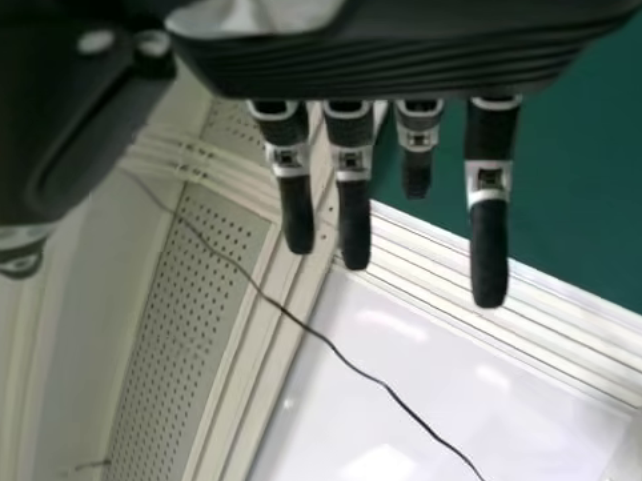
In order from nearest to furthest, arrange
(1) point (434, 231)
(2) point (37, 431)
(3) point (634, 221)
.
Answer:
(3) point (634, 221), (1) point (434, 231), (2) point (37, 431)

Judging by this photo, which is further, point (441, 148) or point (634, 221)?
point (441, 148)

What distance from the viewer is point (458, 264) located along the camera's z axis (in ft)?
1.955

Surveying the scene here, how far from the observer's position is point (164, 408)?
2.725 ft

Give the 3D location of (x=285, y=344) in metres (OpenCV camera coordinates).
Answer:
(-0.052, 0.147, 0.704)

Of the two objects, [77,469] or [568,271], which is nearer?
[568,271]

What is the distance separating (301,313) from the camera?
697 mm

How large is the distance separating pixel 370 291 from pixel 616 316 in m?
0.311

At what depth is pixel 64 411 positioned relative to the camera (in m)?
0.792

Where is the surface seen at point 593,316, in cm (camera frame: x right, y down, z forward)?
(29.7, 8.5, 49.8)

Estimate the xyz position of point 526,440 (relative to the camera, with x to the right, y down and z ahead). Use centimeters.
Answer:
(23.5, 23.5, 52.8)

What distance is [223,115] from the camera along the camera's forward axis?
2.704 ft

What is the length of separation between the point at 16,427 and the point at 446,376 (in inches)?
26.70

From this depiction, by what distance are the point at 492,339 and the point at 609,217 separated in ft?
0.643

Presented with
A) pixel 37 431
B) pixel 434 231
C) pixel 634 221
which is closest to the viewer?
pixel 634 221

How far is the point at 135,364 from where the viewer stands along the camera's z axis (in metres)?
0.888

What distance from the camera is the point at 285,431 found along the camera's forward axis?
0.719m

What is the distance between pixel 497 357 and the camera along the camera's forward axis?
0.560 m

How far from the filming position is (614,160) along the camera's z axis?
501mm

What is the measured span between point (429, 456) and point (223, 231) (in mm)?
455

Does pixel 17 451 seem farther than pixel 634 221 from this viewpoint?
Yes

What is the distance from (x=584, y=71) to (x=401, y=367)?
43.3 cm

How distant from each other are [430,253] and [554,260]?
0.154m
